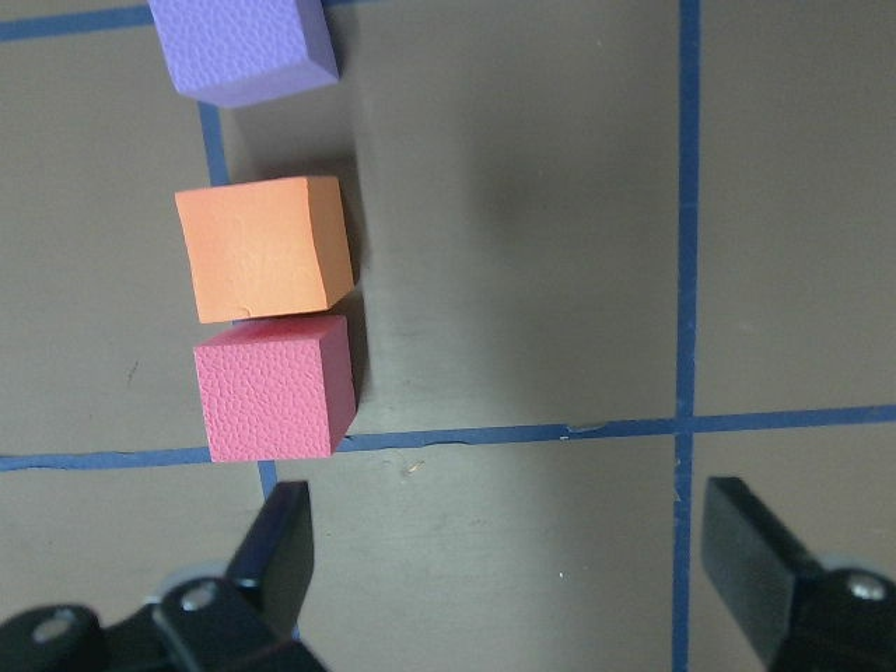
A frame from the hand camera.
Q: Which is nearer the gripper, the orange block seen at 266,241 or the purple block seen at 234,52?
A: The orange block sits closer.
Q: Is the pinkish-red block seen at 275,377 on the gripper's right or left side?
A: Pretty sure it's left.
